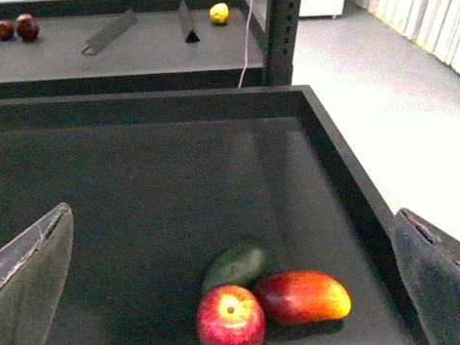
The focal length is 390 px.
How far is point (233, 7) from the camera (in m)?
1.561
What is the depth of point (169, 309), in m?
0.504
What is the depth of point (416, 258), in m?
0.089
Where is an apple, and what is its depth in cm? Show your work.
Location: (230, 322)
Opposite edges: (197, 323), (264, 323)
Size in the image = 264 - 197 = 67 px
Physical size ~ 7.5 cm
Depth = focal length * physical size / size in the image = 390 * 7.5 / 67 = 43.7 cm
